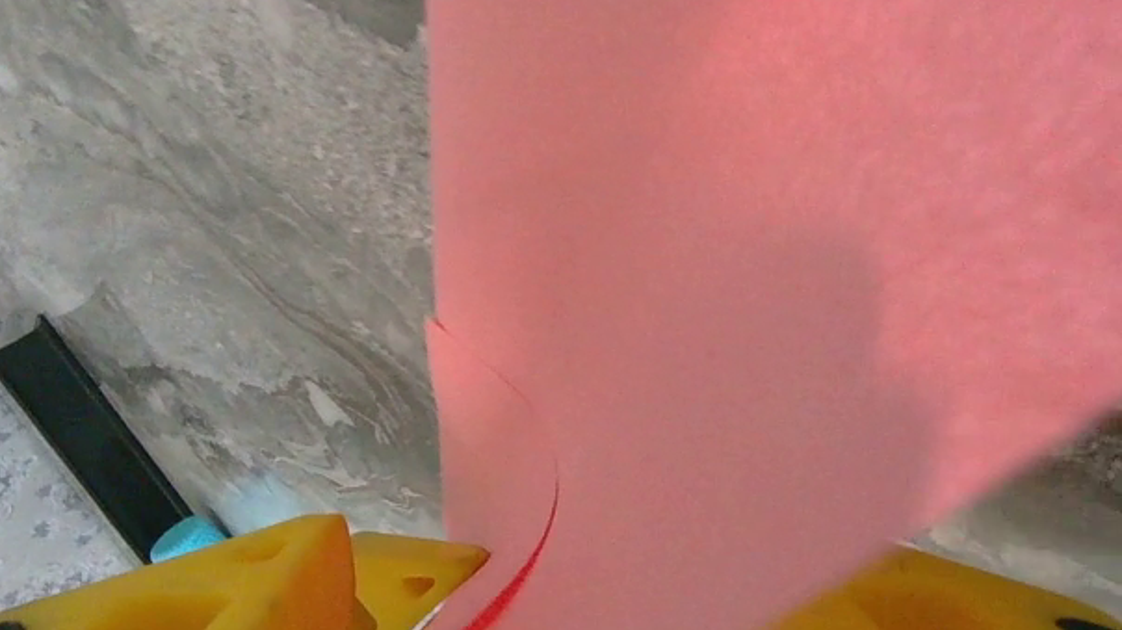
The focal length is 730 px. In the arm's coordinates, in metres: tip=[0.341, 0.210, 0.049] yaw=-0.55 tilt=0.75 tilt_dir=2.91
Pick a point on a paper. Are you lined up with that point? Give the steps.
Paper: pixel (732, 196)
Where the gripper would land if lowered straight down: (671, 402)
Offset right in the image: about 0.003 m
Offset up in the image: about 0.038 m
Image right, in the arm's axes = (cos(yaw), sin(yaw)) = (cos(-0.55), sin(-0.55)) = (0.853, -0.523)
Image up, in the arm's axes = (-sin(yaw), cos(yaw)) = (0.523, 0.853)
Move = offset right * image right + offset up * image up = 0.003 * (0.853, -0.523) + 0.038 * (0.523, 0.853) = (0.022, 0.031) m
Goal = tip + move = (0.341, 0.210) + (0.022, 0.031) = (0.363, 0.241) m
Distance to move = sqrt(0.022^2 + 0.031^2) = 0.038 m
Lined up (within 0.02 m)? 0.038 >= 0.02, so no
